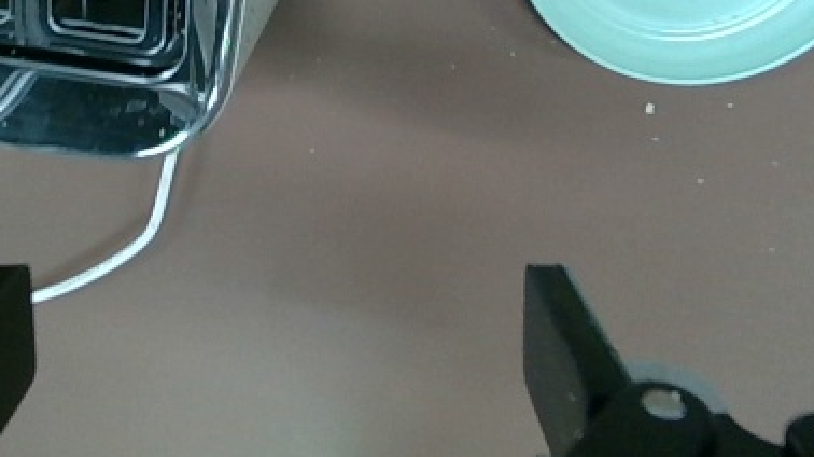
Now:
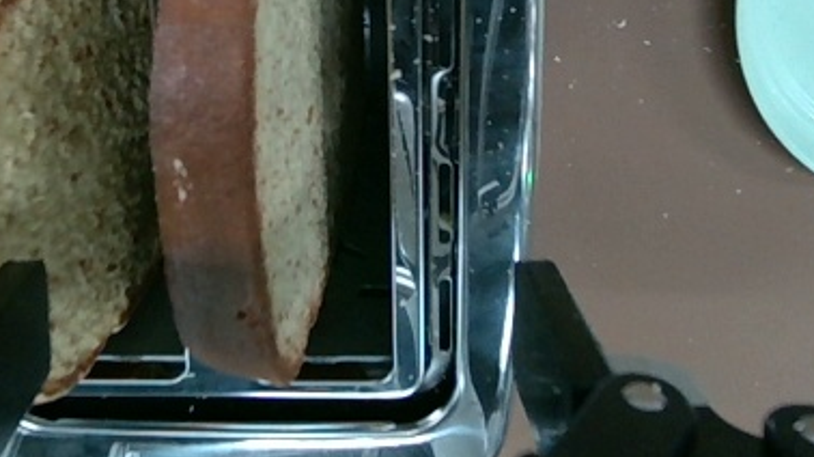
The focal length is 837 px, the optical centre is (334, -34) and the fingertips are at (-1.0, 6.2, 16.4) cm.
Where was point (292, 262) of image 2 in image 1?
out of view
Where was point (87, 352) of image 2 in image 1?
out of view
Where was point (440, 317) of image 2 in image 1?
[179, 5]
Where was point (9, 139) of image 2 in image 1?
out of view
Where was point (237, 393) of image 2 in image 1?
[42, 44]
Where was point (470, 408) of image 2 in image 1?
[192, 72]
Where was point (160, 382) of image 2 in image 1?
out of view
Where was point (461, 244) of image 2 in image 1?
out of view
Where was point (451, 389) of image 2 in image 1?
[179, 57]
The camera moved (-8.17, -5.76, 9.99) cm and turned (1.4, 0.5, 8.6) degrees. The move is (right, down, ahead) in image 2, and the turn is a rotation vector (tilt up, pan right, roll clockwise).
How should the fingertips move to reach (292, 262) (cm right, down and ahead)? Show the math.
In image 1: out of view, so can't triangulate
Depth ~ 16.8 cm
Right of the camera = (x - centre x) * depth / focal length = (292 - 334) * 16.8 / 837 = -0.8 cm
Down from the camera = (y - centre y) * depth / focal length = (262 - (-34)) * 16.8 / 837 = 5.9 cm
Offset = (right, down, depth) - fingertips = (-0.8, 5.9, 16.8) - (-1.0, 6.2, 16.4) = (0.2, -0.3, 0.4) cm
Would the fingertips close on that exact spot? yes
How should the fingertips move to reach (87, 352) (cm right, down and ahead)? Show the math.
In image 1: out of view, so can't triangulate
Depth ~ 19.1 cm
Right of the camera = (x - centre x) * depth / focal length = (87 - 334) * 19.1 / 837 = -5.6 cm
Down from the camera = (y - centre y) * depth / focal length = (352 - (-34)) * 19.1 / 837 = 8.8 cm
Offset = (right, down, depth) - fingertips = (-5.6, 8.8, 19.1) - (-1.0, 6.2, 16.4) = (-4.6, 2.6, 2.7) cm
Would the fingertips close on that exact spot? no
